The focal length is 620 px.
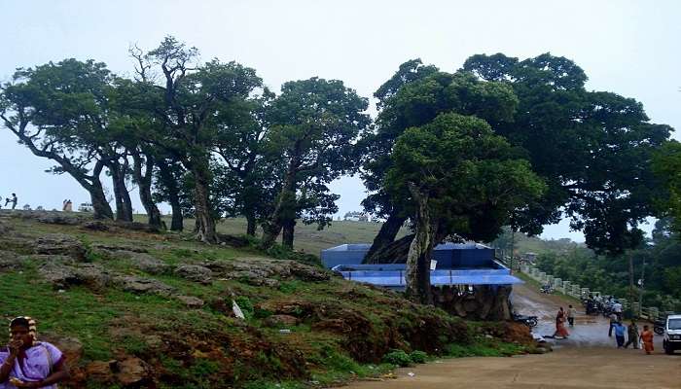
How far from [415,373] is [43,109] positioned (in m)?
27.5

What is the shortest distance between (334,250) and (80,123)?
1877 cm

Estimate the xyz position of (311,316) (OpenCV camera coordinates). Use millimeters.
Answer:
(-784, 3334, 16953)

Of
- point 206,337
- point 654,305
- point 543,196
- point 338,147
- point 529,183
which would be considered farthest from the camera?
point 654,305

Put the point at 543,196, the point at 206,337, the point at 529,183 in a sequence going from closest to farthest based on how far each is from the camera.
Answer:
the point at 206,337, the point at 529,183, the point at 543,196

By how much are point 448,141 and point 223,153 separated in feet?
47.9

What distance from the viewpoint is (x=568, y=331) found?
34844 millimetres

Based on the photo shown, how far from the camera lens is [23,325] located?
243 inches

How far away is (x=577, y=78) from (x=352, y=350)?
26461 mm

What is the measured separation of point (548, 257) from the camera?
7294 centimetres

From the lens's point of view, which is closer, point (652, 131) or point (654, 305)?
point (652, 131)

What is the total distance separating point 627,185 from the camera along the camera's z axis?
32.7m

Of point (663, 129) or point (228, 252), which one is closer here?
point (228, 252)

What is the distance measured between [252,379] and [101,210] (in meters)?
26.5

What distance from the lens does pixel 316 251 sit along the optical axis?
59.9 metres

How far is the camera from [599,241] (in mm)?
35312

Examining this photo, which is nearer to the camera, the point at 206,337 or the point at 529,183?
the point at 206,337

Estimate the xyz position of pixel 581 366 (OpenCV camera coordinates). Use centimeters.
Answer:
(668, 477, 1723)

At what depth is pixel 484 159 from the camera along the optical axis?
28.2 meters

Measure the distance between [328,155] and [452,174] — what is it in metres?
11.2

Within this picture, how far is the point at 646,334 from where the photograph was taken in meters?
24.4

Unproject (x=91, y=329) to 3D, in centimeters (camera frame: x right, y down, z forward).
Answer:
(-447, 242, 1116)

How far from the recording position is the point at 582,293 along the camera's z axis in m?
50.5
